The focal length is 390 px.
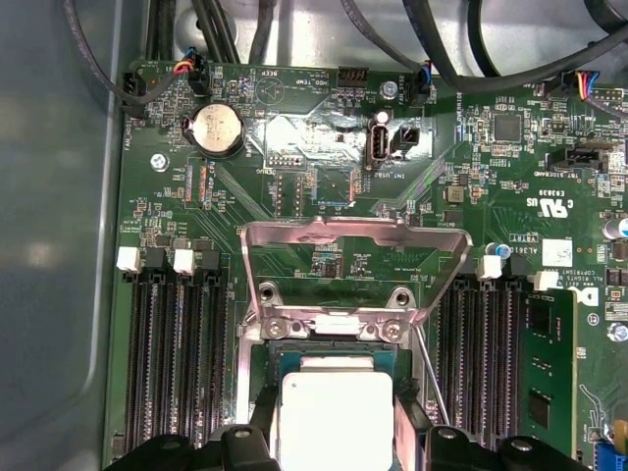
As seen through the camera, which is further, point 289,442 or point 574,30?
point 574,30

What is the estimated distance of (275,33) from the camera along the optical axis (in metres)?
0.18

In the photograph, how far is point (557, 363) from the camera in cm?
13.6

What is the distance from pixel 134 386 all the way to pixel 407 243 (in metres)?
0.12

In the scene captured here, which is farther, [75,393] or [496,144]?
[496,144]

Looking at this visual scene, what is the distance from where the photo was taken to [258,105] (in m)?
0.16

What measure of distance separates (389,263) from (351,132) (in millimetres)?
57

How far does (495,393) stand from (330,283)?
81 mm

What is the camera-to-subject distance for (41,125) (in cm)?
11.6

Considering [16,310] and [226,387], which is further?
[226,387]

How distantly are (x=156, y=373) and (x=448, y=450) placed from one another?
0.11m

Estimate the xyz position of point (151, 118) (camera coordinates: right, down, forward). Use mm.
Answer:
(-68, -52, 162)

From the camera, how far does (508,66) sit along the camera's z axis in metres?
0.18

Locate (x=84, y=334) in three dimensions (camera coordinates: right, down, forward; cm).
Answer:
(-8.5, 3.5, 14.4)

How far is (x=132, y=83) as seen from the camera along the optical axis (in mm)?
156

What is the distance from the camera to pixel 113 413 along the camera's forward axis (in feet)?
0.51

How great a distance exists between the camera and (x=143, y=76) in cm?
16.2

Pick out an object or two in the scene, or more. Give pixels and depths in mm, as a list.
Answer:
- cpu (334, 417): 143 mm
- socket (329, 351): 154 mm
